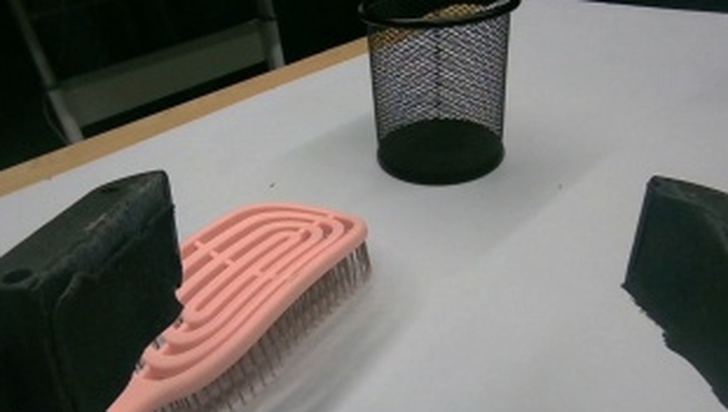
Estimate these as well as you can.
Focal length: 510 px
Operator: The surface at (722, 148) is it farther from camera than the surface at (307, 305)?
Robot: Yes.
Operator: Checking: how far is the surface at (637, 115) from my camera right now? (Unit: cm)
Robot: 36.1
Operator: Measure how far the surface at (326, 183) and the surface at (249, 99) are from each other. (Unit: cm)
Robot: 17.7
Operator: Is distance camera to the surface at (218, 136) smaller than 70cm?
Robot: Yes.
